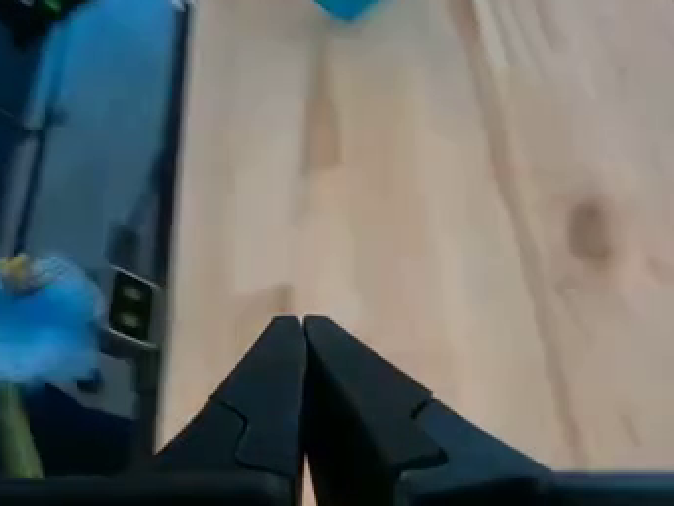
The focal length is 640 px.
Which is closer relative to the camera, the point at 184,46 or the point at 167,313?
the point at 167,313

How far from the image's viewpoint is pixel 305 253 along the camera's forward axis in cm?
38.3

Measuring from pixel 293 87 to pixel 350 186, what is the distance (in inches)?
4.25

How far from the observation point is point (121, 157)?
203.1cm

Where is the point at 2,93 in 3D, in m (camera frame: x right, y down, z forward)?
(-1.292, -0.617, 2.306)

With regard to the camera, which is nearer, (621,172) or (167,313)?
(621,172)

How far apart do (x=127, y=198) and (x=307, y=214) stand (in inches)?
65.21

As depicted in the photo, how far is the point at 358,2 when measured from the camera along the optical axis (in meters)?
0.43

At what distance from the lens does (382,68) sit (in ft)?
1.36

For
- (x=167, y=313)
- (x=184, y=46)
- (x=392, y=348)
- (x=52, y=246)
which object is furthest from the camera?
(x=52, y=246)

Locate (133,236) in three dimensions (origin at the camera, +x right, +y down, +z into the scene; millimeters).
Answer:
(-153, -13, 466)

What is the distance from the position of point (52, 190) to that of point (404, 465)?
92.86 inches

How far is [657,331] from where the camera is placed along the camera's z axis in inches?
10.84

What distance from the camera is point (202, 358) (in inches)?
15.30

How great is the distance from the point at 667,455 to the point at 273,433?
9.27 inches

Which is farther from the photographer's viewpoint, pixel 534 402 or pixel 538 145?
pixel 538 145

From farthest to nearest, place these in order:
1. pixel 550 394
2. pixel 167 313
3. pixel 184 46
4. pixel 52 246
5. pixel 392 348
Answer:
pixel 52 246, pixel 184 46, pixel 167 313, pixel 392 348, pixel 550 394

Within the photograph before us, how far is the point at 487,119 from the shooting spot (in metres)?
0.36

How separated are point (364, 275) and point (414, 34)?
0.542 feet

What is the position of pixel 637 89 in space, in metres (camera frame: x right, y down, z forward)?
(0.140, -0.078, 0.323)

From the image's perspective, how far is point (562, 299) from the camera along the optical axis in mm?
298

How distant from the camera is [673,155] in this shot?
0.990 feet

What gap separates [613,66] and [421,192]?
0.363 ft
